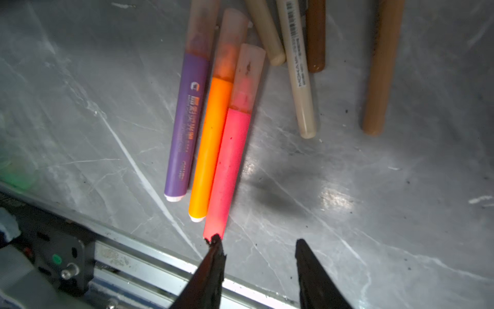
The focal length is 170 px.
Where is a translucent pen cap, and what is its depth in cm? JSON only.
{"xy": [249, 65], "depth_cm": 10.2}
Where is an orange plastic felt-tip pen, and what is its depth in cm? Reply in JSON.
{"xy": [235, 22], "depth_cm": 10.4}
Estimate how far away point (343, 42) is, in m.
0.102
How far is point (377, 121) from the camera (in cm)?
10.0
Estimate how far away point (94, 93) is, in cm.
13.6
